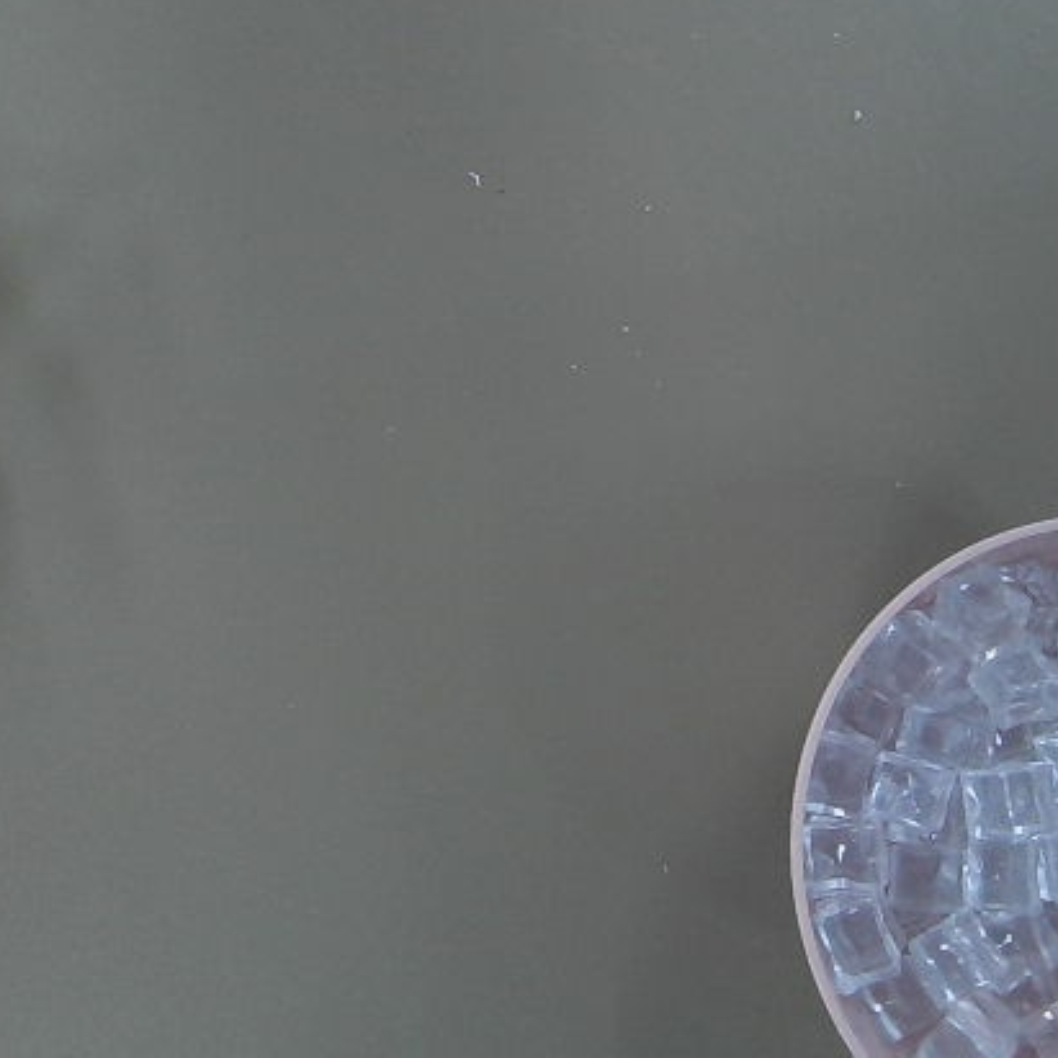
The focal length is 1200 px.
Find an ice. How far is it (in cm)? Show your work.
Pixel: (853, 928)
Edges: (840, 892), (872, 979)
Apparent size = √((872 - 840)² + (979 - 892)²) = 93 px
Real size ≈ 2.7 cm
Depth = focal length × real size / apparent size = 1200 × 2.7 / 93 = 34.8 cm
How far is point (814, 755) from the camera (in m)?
0.36
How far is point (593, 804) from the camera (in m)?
0.44
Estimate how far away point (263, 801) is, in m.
0.44
